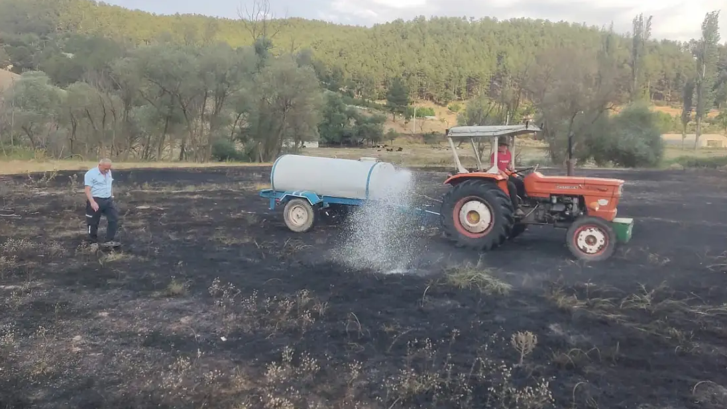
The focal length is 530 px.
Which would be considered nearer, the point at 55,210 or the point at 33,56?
the point at 55,210

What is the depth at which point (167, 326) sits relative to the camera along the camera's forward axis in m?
5.17

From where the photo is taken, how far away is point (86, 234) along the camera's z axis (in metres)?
9.23

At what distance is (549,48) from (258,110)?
785 inches

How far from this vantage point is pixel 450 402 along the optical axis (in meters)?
3.78

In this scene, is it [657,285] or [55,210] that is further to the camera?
[55,210]

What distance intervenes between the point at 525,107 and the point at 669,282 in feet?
103

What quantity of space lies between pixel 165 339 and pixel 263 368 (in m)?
1.14

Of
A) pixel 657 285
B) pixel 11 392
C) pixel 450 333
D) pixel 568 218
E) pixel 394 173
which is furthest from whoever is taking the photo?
pixel 394 173

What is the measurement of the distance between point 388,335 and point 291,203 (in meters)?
5.24

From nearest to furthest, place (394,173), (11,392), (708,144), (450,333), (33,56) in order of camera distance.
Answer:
(11,392) → (450,333) → (394,173) → (708,144) → (33,56)

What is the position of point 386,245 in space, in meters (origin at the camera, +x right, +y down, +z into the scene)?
(0.38, 0.70, 8.93)

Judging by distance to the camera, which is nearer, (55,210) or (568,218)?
(568,218)

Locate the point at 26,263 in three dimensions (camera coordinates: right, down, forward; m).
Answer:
(-4.65, 0.82, 7.28)

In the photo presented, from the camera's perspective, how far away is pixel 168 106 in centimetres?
3140

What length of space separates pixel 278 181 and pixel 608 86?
89.0ft

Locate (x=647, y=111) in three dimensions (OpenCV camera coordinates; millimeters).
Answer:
(16808, -5505, 31139)

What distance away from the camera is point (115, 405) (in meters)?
3.68

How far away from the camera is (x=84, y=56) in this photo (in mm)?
39947

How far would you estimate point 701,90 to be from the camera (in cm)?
4476

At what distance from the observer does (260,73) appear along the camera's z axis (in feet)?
111

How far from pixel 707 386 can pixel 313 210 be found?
6.90 metres

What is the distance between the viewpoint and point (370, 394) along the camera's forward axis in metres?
3.90
